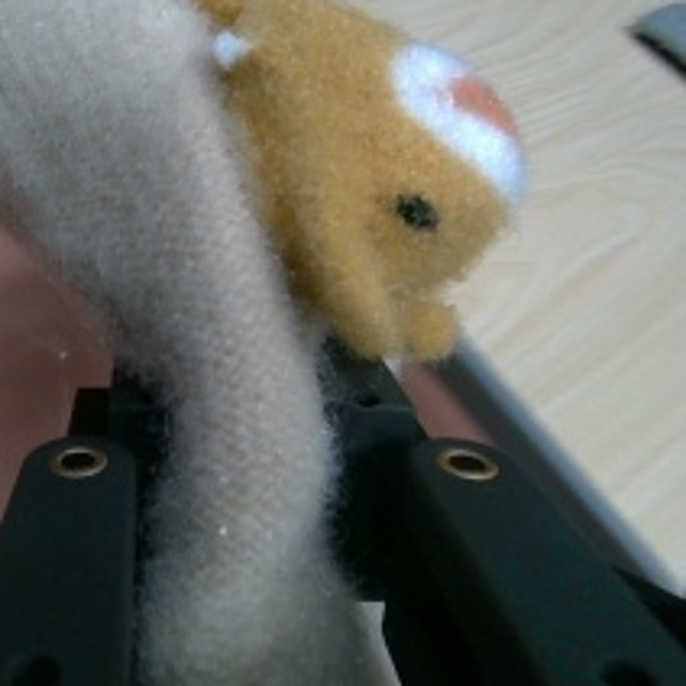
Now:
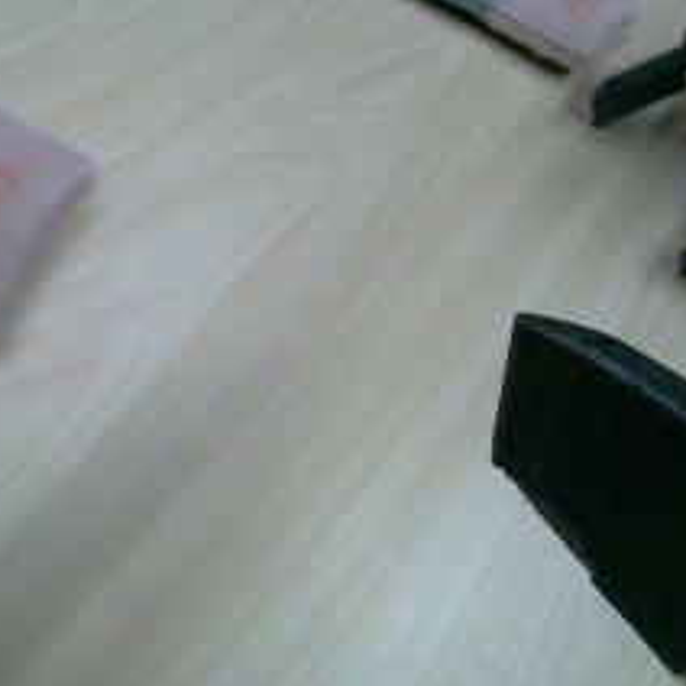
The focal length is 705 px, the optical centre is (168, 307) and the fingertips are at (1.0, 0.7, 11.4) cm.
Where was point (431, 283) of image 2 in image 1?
out of view
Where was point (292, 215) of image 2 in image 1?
[618, 239]
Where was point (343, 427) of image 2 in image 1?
[653, 402]
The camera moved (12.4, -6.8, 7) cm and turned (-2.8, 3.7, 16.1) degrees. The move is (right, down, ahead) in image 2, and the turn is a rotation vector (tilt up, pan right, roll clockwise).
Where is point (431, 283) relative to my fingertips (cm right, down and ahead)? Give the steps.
In image 1: out of view, so can't triangulate
Depth ≈ 26.6 cm
Right of the camera = (x − centre x) × depth ÷ focal length = (431 − 168) × 26.6 ÷ 705 = 9.9 cm
Down from the camera = (y − centre y) × depth ÷ focal length = (283 − 307) × 26.6 ÷ 705 = -0.9 cm
Offset = (right, down, depth) − fingertips = (9.9, -0.9, 26.6) − (1.0, 0.7, 11.4) = (8.9, -1.6, 15.2) cm
Between the fingers? no
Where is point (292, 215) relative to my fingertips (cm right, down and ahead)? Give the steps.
In image 1: (618, 239)
Lens distortion: small
Corrected for the turn = (618, 239) rotated by (2.8, -3.7, -16.1) degrees = (521, 95)
Parallax in x = 521 − 292 = 229 px
Pixels from centre = 521 − 168 = 353 px
Depth = (focal length × move right − pixels from centre × move ahead) ÷ parallax = (705 × 12.4 − 353 × 7) ÷ 229 = (8742 − 2471) ÷ 229 = 6271 ÷ 229 = 27.4 cm
Right of the camera = (x − centre x) × depth ÷ focal length = (292 − 168) × 27.4 ÷ 705 = 4.8 cm
Down from the camera = (y − centre y) × depth ÷ focal length = (215 − 307) × 27.4 ÷ 705 = -3.6 cm
Offset = (right, down, depth) − fingertips = (4.8, -3.6, 27.4) − (1.0, 0.7, 11.4) = (3.8, -4.3, 16.0) cm
Between the fingers? no
